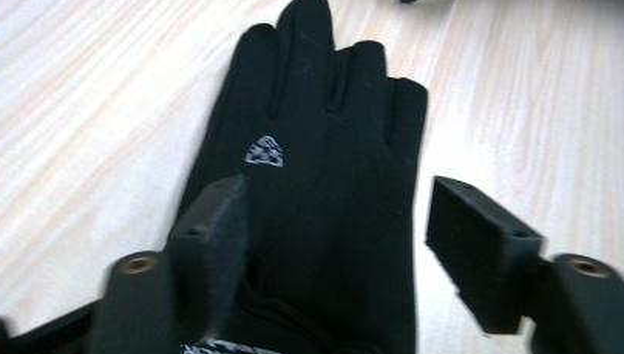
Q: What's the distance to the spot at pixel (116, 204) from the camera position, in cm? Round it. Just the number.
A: 15
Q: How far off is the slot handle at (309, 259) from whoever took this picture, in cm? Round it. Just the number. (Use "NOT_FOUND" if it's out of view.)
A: NOT_FOUND
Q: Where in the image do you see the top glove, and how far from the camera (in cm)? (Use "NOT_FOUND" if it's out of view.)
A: (322, 149), 16 cm
